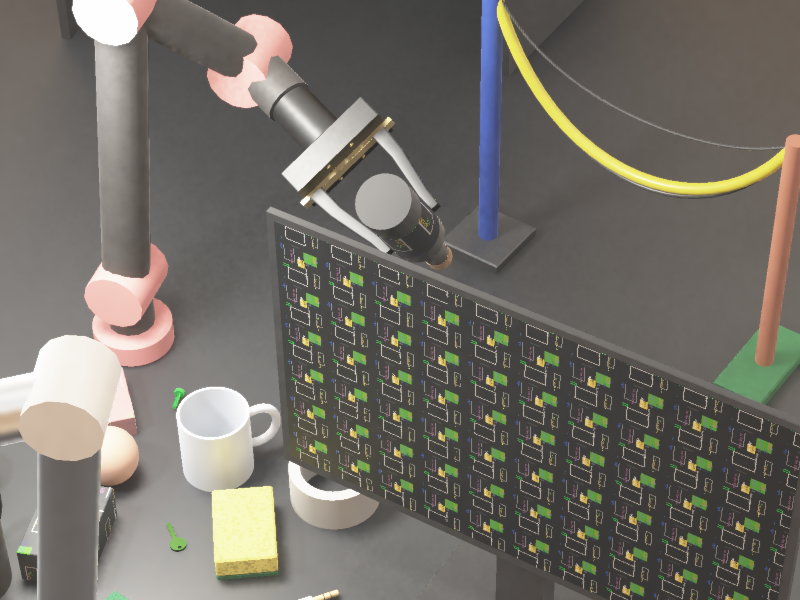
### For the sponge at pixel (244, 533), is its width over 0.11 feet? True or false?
True

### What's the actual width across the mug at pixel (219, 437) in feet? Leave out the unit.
0.3

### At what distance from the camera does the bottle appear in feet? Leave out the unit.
7.1

